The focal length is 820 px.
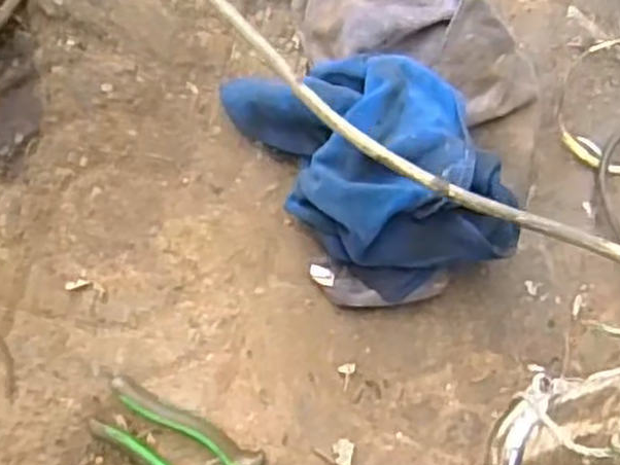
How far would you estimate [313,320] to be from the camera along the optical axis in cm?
64.1

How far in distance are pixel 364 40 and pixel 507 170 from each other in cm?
15.3

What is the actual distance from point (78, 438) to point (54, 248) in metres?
0.143

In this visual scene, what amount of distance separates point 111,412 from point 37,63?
10.71 inches

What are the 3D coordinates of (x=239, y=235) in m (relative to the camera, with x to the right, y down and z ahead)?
(-0.054, 0.002, 0.642)

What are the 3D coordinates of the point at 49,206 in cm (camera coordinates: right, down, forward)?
(-19.5, -2.0, 62.7)

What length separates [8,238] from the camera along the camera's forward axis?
625mm

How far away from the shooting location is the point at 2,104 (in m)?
0.631

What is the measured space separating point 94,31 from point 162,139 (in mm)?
100

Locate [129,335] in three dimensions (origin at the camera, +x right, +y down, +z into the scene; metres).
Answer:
(-0.136, 0.078, 0.631)

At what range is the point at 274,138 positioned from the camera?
618 mm

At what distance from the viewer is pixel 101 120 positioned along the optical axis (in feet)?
2.084

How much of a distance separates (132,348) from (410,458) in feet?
0.753

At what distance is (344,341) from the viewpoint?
638 millimetres

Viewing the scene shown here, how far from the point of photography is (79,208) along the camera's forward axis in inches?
24.76

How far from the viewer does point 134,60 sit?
0.642 m

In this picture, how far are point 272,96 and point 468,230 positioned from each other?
0.562 ft

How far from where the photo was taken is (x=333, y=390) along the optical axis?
63.7cm
